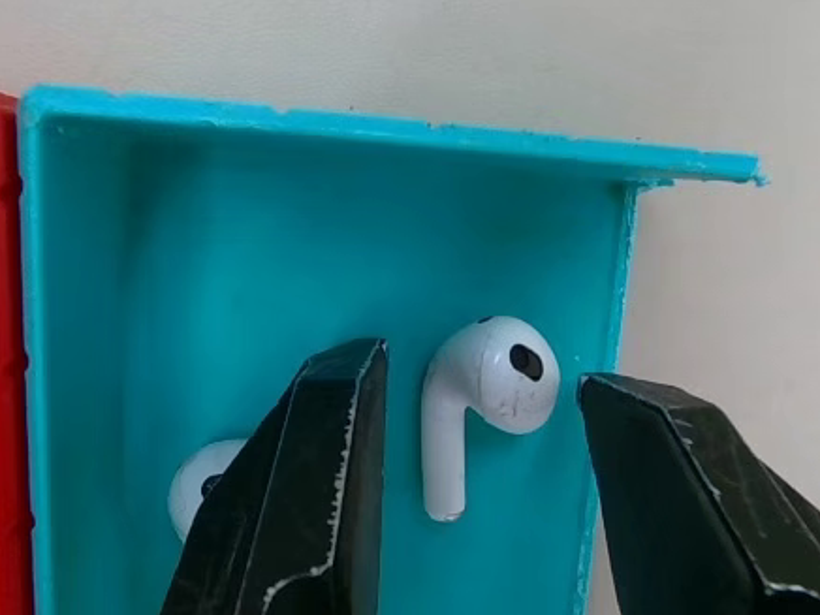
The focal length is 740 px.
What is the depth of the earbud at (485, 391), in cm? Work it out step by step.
Real size ≈ 2.4 cm
Edge pixels: (422, 461), (539, 333)
Size in the image = √((539 - 422)² + (461 - 333)²) = 173 px
Depth = focal length · real size / size in the image = 740 · 2.4 / 173 = 10.3 cm
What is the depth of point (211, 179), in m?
0.100
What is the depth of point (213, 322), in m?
0.102
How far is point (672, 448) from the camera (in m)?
0.074
